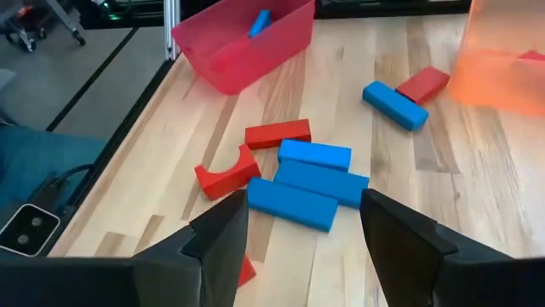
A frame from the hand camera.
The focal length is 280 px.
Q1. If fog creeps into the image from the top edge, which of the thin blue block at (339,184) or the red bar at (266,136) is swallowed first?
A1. The red bar

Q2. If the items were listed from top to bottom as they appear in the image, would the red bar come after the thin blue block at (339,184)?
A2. No

